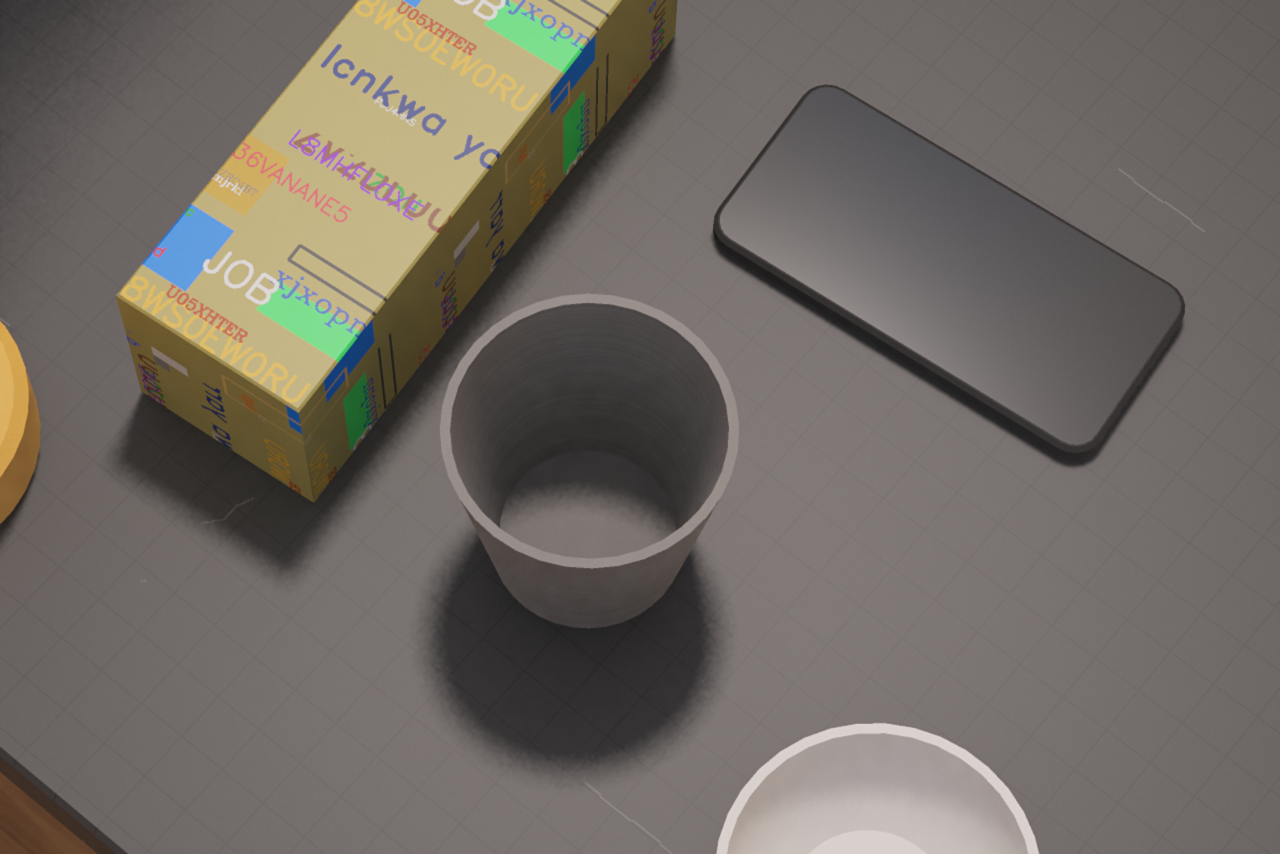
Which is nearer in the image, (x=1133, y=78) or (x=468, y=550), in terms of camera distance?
(x=468, y=550)

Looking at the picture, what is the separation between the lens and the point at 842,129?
1162 mm

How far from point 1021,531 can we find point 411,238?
8.48 inches

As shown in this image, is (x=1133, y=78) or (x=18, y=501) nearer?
(x=18, y=501)

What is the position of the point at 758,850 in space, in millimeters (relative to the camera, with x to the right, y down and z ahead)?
(36, 127, 1056)

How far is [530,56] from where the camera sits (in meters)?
1.10

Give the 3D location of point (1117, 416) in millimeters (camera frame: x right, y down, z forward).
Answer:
(153, -3, 1127)

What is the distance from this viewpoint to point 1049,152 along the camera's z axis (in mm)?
1170

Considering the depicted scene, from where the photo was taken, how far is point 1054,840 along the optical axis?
1.07m

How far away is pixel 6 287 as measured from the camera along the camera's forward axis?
114.2 cm

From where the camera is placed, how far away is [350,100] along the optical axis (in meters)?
1.09

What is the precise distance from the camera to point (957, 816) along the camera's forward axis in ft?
3.48

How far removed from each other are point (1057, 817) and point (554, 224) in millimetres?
255

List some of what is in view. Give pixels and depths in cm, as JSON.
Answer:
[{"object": "cup", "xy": [589, 452], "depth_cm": 111.9}]

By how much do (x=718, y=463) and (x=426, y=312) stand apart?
0.12 metres

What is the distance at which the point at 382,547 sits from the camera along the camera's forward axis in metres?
1.11

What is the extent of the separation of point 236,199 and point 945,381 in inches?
9.23
